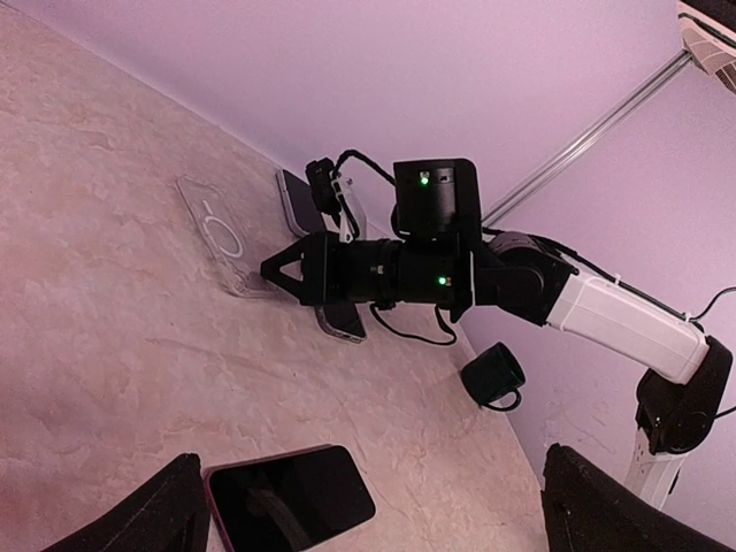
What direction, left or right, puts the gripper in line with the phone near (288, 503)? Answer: Left
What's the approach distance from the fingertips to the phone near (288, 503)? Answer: 3.8 inches
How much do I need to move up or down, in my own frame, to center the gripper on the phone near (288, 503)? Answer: Down 6.7 inches
